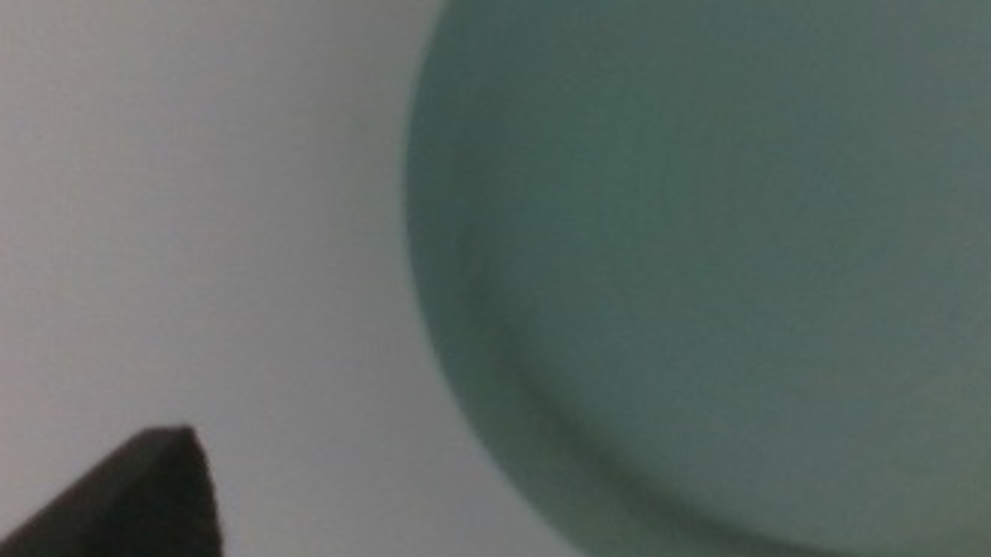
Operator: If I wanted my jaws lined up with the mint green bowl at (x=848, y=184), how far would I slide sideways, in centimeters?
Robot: 5.1 cm right.
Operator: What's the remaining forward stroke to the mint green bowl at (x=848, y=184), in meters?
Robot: 0.174 m.
